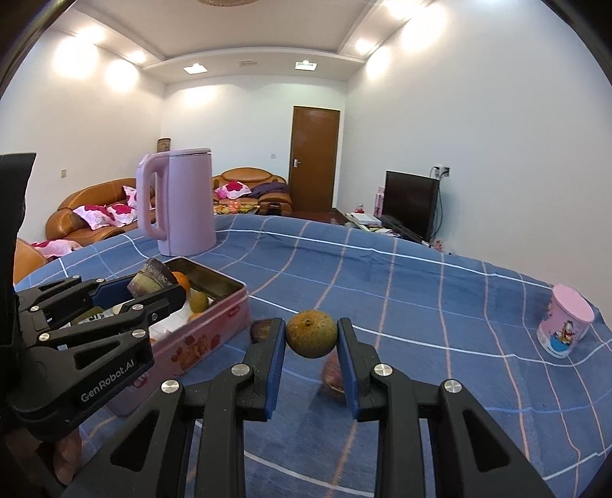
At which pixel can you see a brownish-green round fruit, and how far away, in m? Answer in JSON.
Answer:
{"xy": [311, 333], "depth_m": 0.106}

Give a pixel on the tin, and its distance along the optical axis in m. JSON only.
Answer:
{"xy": [199, 337], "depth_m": 0.198}

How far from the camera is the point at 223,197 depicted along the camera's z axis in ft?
10.633

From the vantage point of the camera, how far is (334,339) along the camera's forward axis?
108 mm

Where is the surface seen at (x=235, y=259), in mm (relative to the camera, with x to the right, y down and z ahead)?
(-137, -7, 426)

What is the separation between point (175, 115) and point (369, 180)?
3.793 m

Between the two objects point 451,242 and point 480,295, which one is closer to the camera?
point 480,295

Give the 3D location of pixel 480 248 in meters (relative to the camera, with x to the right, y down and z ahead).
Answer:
(1.023, -0.090, 1.120)

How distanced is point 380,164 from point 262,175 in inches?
81.21

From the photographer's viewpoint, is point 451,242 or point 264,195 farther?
point 264,195

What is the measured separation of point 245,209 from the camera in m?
2.197

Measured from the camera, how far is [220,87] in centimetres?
326.4

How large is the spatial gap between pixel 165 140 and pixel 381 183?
392.7 centimetres

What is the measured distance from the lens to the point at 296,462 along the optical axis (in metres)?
0.122

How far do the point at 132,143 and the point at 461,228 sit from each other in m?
4.410

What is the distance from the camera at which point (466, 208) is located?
4.032 feet

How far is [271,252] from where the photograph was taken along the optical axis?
44.6 cm

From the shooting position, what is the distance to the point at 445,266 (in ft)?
1.154
